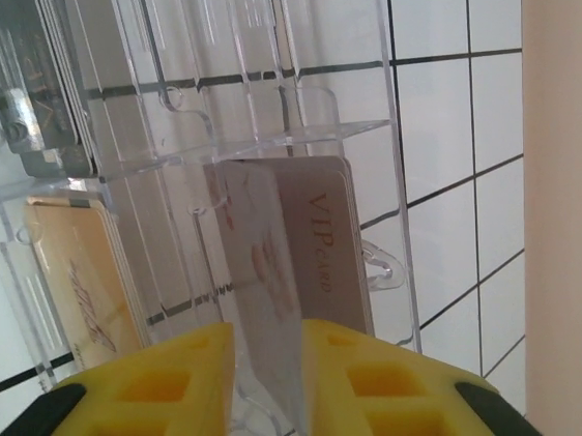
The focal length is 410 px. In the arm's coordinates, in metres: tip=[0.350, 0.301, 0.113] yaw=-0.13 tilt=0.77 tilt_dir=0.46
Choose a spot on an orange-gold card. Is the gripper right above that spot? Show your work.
Orange-gold card: pixel (71, 243)
Where the gripper would land: (119, 265)
Offset right in the image ≈ -0.023 m
Offset up in the image ≈ 0.016 m
Image right, in the arm's axes = (cos(yaw), sin(yaw)) = (cos(-0.13), sin(-0.13)) = (0.992, -0.130)
Image up, in the arm's axes = (-sin(yaw), cos(yaw)) = (0.130, 0.992)
Move = offset right × image right + offset up × image up = -0.023 × (0.992, -0.130) + 0.016 × (0.130, 0.992) = (-0.021, 0.019) m
Goal = tip + move = (0.350, 0.301) + (-0.021, 0.019) = (0.329, 0.320) m
Distance to move = √((-0.021)² + 0.019²) = 0.028 m
Lined up (within 0.02 m)? 0.028 ≥ 0.02, so no
